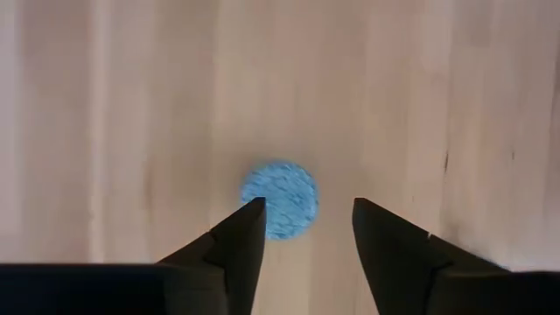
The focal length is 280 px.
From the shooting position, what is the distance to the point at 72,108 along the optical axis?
0.220 metres

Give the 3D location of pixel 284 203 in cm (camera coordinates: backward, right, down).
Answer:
(-21.7, 0.2, 3.3)

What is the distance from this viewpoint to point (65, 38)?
0.217m

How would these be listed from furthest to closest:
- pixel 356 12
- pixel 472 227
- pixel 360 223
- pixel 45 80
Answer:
pixel 472 227 > pixel 356 12 > pixel 45 80 > pixel 360 223

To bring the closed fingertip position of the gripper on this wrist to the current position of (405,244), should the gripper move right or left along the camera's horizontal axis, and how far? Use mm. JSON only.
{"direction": "right", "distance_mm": 20}

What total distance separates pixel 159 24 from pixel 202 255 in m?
0.231

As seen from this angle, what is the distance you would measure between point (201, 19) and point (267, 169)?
0.140 m

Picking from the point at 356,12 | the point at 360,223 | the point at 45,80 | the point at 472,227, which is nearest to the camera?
the point at 360,223

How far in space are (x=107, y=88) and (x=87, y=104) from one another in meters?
0.020

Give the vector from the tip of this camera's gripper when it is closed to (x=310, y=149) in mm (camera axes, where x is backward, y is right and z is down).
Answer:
(-153, 15, -30)

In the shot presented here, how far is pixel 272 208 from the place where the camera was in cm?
21.5

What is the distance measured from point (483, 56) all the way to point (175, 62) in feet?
1.025

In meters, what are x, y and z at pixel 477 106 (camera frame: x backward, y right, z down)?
(-0.300, 0.209, -0.058)

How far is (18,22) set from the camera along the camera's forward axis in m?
0.211

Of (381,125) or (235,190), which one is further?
(381,125)

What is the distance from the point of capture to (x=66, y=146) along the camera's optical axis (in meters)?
0.220

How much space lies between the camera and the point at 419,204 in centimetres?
29.0

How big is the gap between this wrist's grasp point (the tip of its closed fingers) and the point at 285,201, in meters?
0.109

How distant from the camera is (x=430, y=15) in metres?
0.285

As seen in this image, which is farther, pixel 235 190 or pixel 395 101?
pixel 395 101

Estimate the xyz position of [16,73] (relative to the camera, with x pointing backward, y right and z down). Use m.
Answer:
(-0.211, -0.201, -0.065)

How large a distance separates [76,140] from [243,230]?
0.214m

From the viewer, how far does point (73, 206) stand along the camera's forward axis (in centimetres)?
22.2

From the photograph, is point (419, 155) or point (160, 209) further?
point (419, 155)

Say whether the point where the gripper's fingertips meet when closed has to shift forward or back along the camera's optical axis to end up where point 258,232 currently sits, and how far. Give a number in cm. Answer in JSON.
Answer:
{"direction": "back", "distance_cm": 2.2}

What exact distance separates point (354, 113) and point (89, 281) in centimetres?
26.1

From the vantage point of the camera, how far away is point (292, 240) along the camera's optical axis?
0.859 feet
